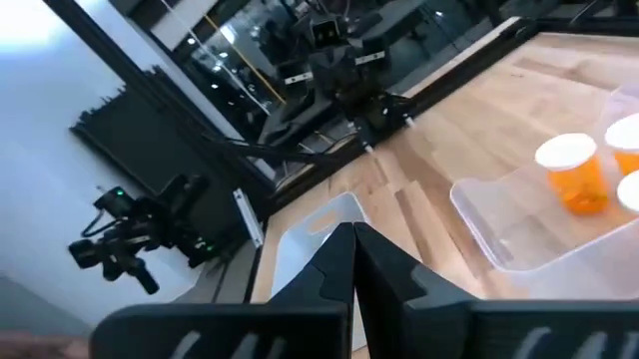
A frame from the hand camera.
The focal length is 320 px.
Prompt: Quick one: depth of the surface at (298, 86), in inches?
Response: 21.8 in

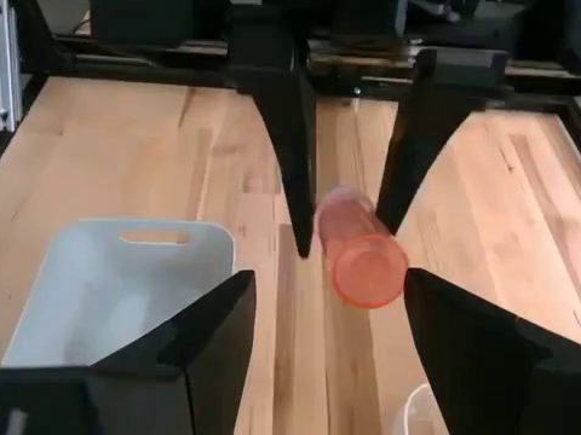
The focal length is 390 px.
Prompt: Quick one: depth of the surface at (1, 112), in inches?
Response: 18.2 in

